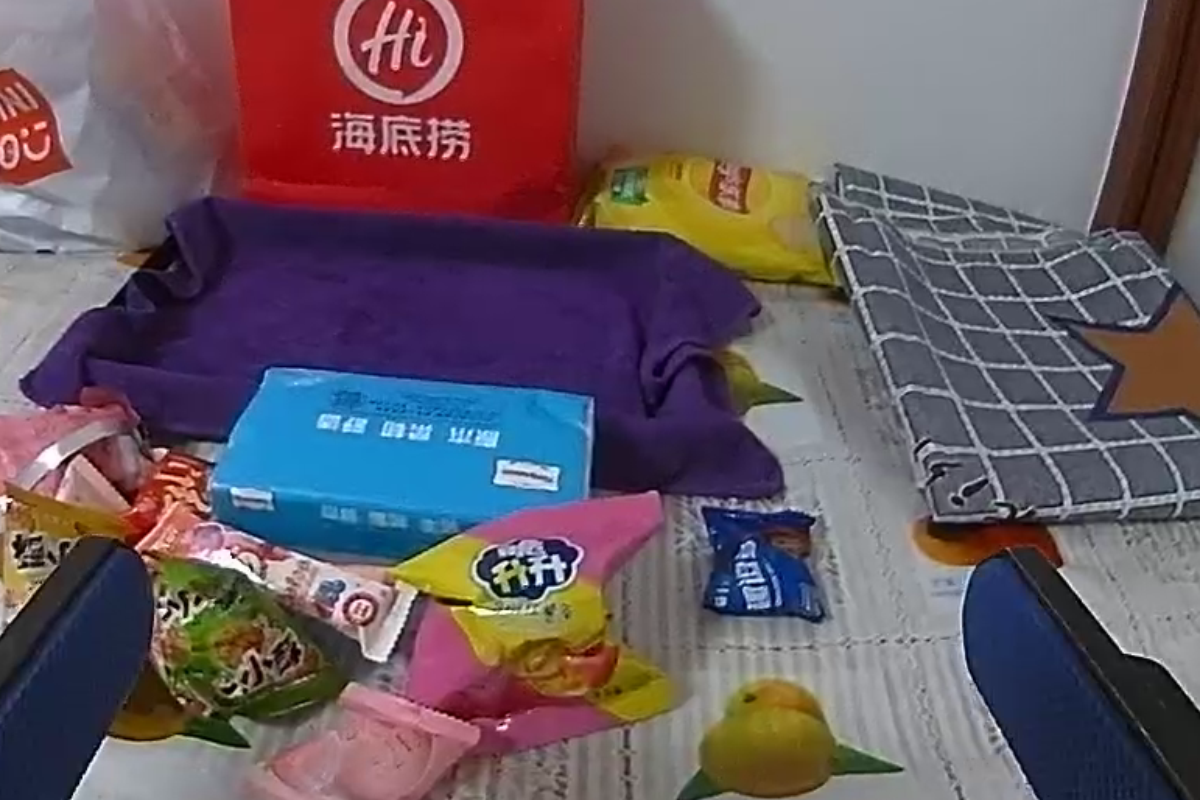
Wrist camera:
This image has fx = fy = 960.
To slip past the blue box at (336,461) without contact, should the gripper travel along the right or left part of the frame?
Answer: right
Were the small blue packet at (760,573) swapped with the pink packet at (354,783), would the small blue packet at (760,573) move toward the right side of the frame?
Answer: no
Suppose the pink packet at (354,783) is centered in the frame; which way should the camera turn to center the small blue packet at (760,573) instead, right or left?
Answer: right
